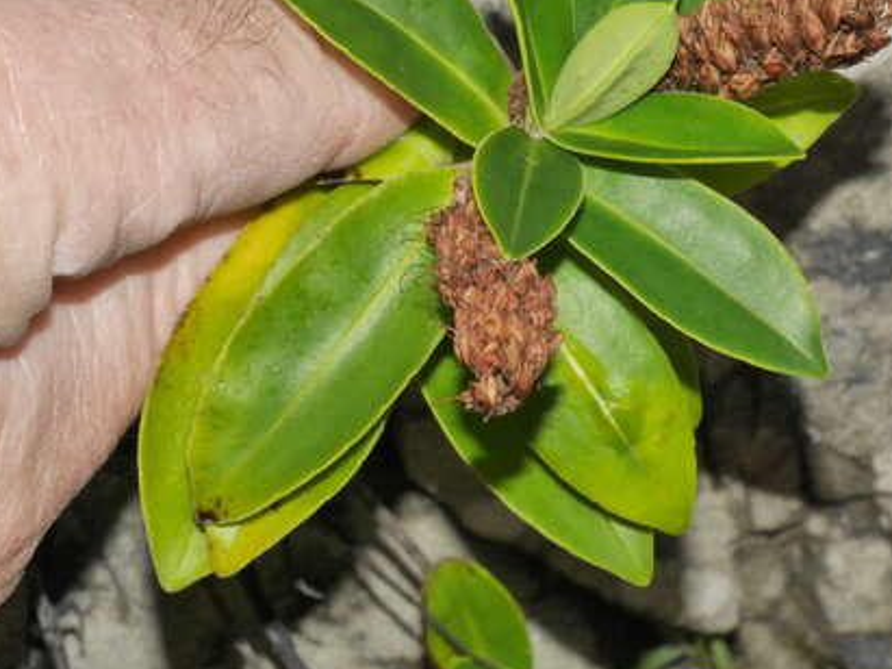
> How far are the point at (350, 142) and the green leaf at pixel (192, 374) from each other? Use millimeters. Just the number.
42
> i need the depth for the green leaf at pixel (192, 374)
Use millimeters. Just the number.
302
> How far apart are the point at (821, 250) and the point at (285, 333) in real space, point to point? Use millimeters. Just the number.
137
